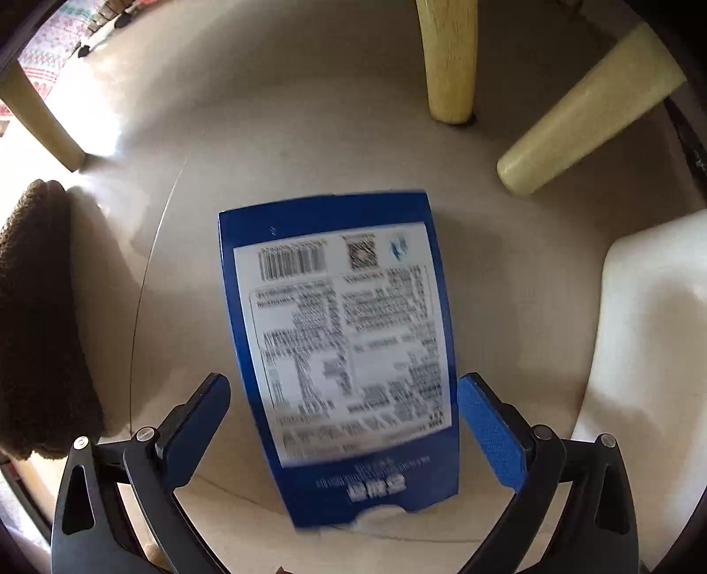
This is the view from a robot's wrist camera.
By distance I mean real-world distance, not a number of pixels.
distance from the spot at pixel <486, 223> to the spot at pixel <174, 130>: 250 millimetres
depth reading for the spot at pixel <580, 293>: 139 millimetres
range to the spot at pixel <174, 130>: 164 millimetres
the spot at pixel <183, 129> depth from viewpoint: 163 millimetres
